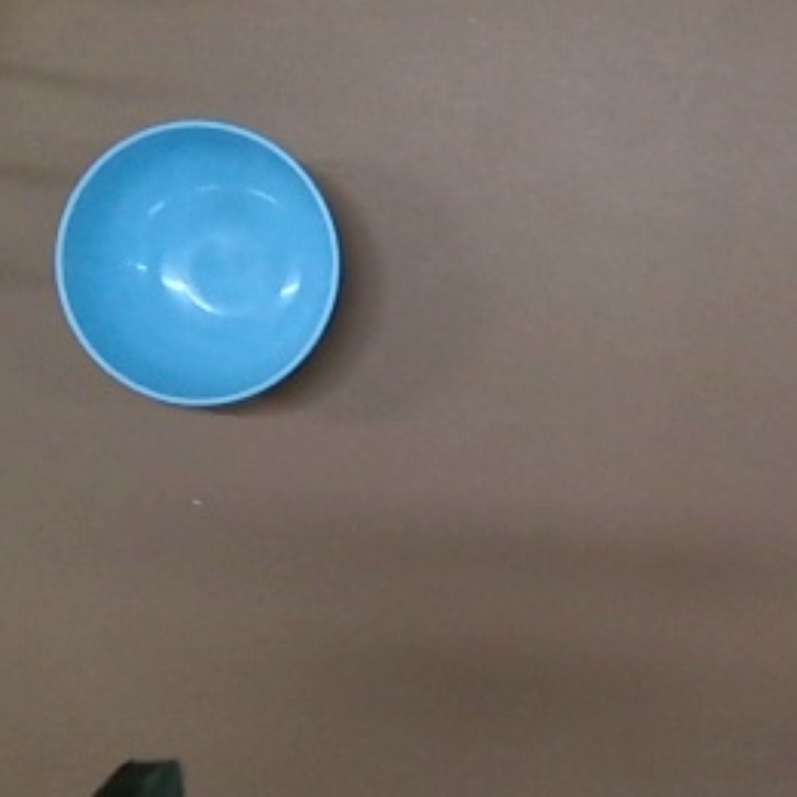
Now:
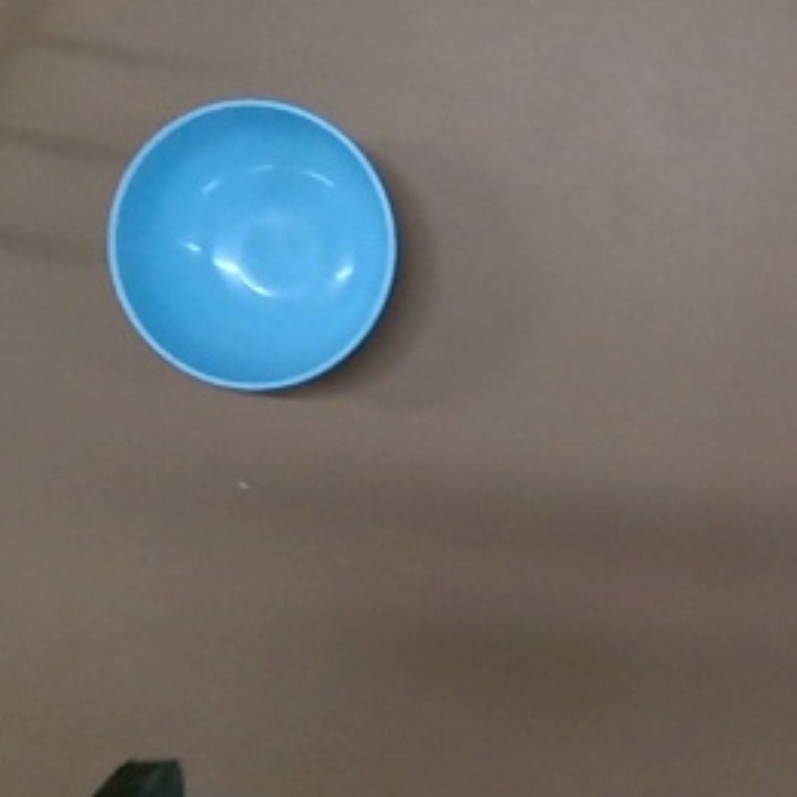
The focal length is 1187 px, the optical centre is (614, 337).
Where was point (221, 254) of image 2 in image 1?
[169, 273]
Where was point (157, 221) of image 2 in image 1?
[104, 242]
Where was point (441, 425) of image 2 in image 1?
[390, 438]
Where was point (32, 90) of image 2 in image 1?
out of view
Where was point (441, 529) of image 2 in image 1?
[393, 540]
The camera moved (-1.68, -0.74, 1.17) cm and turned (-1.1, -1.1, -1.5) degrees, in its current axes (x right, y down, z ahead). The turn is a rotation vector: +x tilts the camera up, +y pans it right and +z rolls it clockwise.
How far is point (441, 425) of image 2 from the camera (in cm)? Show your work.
Same point in image 1: (390, 438)
Lens distortion: small
With the camera's turn undone = (390, 438) rotated by (1.1, 1.1, 1.5) degrees = (412, 409)
Parallax in x = 412 - 441 = -29 px
Pixels from centre = 412 - 614 = -202 px
Depth = (focal length * move right - pixels from centre * move ahead) / parallax = (1187 * (-1.68) - (-202) * 1.17) / (-29) = (-1994.16 - (-236.34)) / (-29) = -1757.82 / (-29) = 60.6 cm
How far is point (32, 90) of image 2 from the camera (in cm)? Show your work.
Same point in image 1: out of view, so can't triangulate
Depth ~ 59.8 cm
